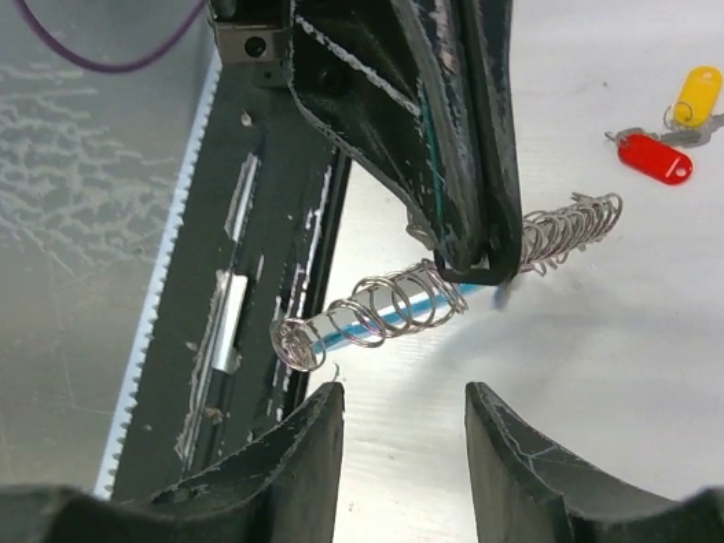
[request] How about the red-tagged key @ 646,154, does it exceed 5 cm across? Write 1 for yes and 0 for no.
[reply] 0
